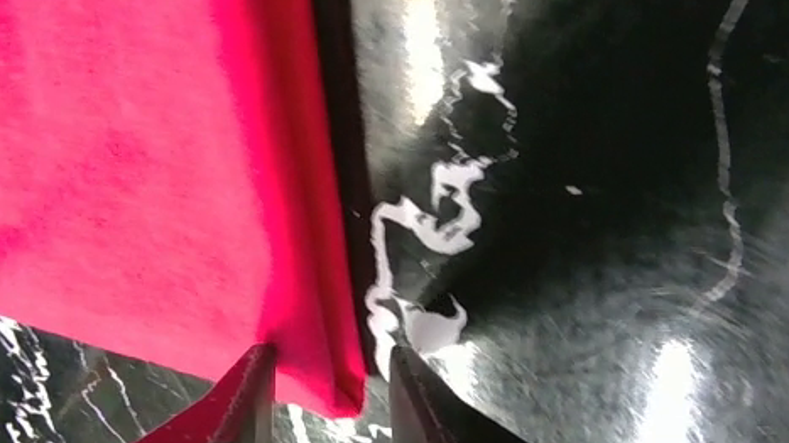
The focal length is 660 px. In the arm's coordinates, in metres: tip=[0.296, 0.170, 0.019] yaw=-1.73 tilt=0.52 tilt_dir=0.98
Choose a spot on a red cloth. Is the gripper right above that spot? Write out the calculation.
Red cloth: at (58, 125)
Where the gripper would land: (330, 358)
Error right in the image ≈ -0.065 m
Error up in the image ≈ 0.044 m
Image right, in the arm's axes = (cos(yaw), sin(yaw)) = (cos(-1.73), sin(-1.73)) = (-0.159, -0.987)
Image up, in the arm's axes = (-sin(yaw), cos(yaw)) = (0.987, -0.159)
Move = error right · image right + error up · image up = -0.065 · (-0.159, -0.987) + 0.044 · (0.987, -0.159) = (0.054, 0.057) m
New position = tip + move = (0.296, 0.170) + (0.054, 0.057) = (0.350, 0.227) m
Distance to move = √(0.054² + 0.057²) = 0.079 m
Lined up (within 0.02 m)? 0.079 ≥ 0.02, so no
